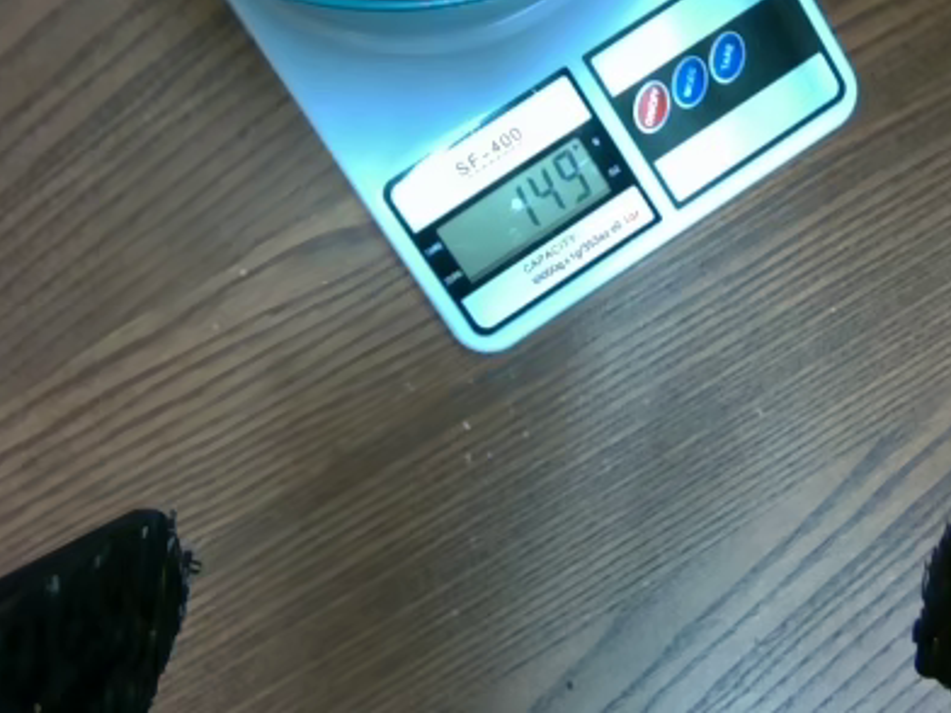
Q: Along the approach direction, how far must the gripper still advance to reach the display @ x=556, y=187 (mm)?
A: 164 mm or so.
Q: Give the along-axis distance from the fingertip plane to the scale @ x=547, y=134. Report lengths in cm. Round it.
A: The scale @ x=547, y=134: 17 cm.
